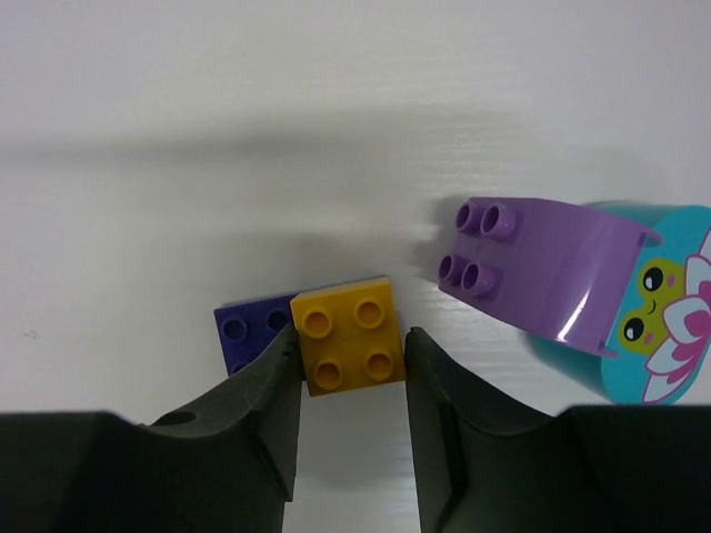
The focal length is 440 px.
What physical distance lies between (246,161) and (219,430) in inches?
4.50

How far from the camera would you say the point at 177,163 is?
0.158 metres

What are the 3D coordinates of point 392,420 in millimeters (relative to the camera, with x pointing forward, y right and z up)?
(166, 12, -57)

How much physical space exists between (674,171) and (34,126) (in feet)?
0.765

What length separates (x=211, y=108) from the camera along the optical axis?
156mm

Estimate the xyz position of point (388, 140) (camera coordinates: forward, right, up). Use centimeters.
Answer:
(15.6, 1.0, 4.6)

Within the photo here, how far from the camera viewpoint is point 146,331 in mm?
164

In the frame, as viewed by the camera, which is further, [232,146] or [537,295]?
[232,146]

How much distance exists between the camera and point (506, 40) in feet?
0.502

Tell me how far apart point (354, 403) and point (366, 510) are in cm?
4.3

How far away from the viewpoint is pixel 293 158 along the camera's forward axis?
0.157 m

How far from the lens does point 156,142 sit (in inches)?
6.21

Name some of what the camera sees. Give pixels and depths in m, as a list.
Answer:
- yellow lego (348, 330): 0.133 m
- large light-purple brick (534, 261): 0.108 m
- dark purple lego (244, 330): 0.149 m

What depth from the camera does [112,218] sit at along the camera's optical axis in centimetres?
16.0

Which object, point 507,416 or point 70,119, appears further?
point 70,119

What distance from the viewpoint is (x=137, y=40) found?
155 millimetres

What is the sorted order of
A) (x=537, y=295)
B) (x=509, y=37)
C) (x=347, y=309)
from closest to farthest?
(x=537, y=295) → (x=347, y=309) → (x=509, y=37)

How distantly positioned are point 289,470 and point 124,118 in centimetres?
13.4
